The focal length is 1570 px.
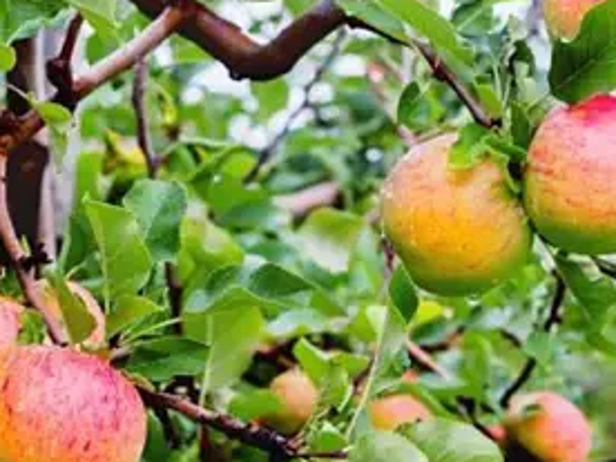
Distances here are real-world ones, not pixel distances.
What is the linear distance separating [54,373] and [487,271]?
8.7 inches

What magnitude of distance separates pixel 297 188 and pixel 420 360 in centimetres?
55

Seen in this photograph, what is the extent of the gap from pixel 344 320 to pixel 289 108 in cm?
37

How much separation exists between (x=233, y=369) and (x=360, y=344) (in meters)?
0.35

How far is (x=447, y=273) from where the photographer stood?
797 millimetres

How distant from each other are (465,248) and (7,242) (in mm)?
229

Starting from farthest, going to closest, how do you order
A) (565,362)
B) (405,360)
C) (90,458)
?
(565,362) > (405,360) > (90,458)

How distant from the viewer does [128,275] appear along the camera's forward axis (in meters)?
0.78

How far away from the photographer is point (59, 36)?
1.24 meters

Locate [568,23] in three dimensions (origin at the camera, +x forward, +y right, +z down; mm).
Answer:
(779, 130, -104)

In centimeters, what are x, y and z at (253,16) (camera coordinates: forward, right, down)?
(164, -6, -22)

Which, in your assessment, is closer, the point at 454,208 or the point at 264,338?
the point at 454,208

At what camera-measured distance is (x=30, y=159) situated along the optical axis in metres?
1.03

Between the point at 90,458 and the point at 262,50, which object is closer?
the point at 90,458

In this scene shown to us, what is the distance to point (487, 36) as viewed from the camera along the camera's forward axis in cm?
82

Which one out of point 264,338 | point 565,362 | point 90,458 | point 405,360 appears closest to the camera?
point 90,458

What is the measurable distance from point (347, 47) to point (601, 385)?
7.32 metres

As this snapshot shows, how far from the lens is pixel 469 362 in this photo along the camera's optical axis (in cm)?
122

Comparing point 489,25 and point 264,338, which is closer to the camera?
point 489,25

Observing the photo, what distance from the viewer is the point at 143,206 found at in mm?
845

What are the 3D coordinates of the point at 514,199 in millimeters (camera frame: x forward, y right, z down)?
(793, 105, -16)

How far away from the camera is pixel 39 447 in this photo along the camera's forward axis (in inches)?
28.8

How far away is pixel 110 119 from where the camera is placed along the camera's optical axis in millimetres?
1499
